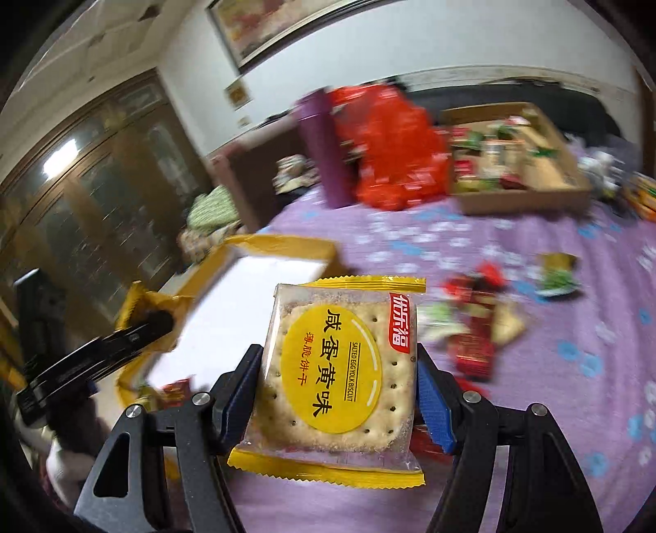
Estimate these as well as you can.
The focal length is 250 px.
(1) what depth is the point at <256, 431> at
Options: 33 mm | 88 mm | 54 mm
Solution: 88 mm
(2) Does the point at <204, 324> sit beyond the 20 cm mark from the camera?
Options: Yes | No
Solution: Yes
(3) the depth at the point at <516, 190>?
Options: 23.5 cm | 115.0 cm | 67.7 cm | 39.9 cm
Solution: 23.5 cm
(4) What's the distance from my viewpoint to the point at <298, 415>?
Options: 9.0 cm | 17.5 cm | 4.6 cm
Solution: 9.0 cm
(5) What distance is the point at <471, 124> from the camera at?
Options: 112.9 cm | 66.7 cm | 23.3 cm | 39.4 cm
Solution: 39.4 cm
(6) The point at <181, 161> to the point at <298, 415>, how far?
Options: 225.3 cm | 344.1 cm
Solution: 344.1 cm
